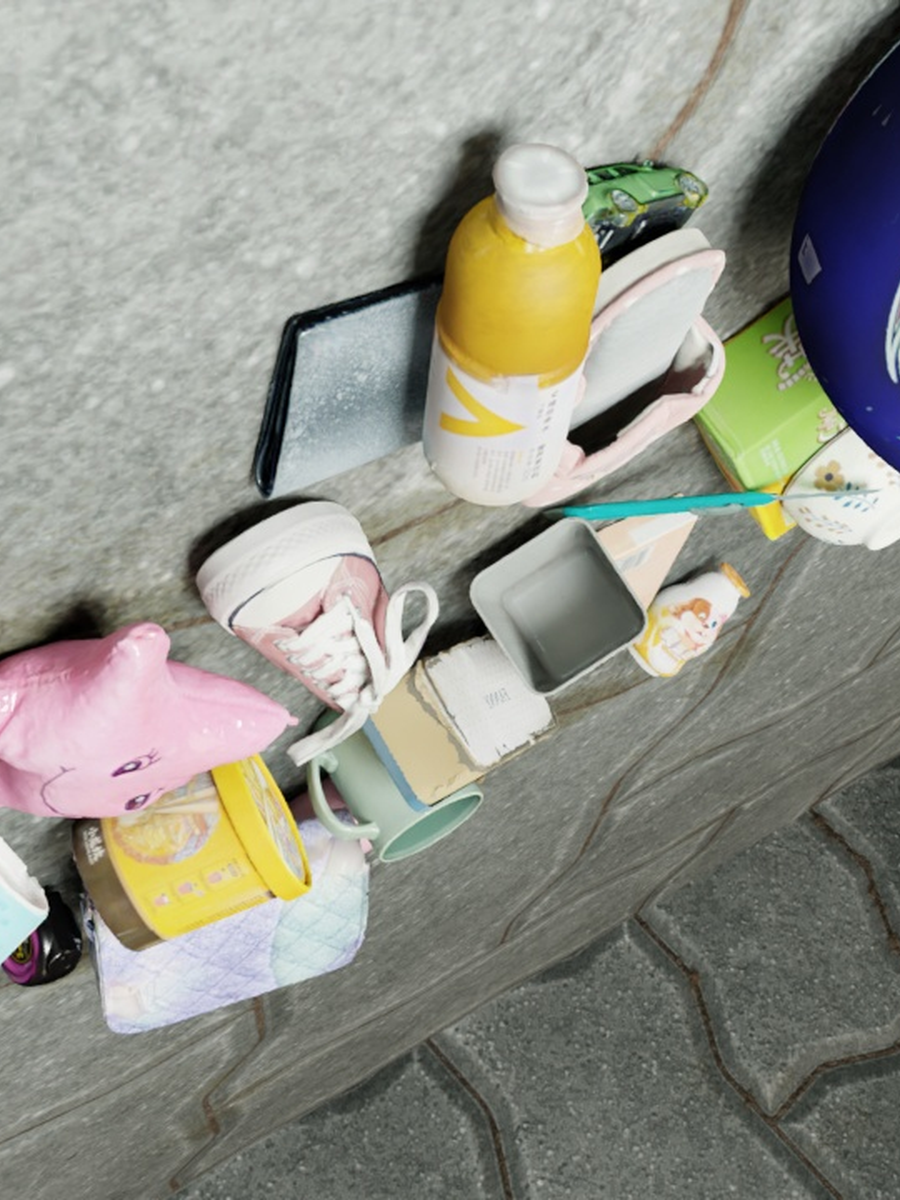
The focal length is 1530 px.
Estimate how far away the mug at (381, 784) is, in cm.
105.7
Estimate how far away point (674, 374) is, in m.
0.776
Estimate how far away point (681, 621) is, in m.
1.252
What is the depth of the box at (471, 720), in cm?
101.3
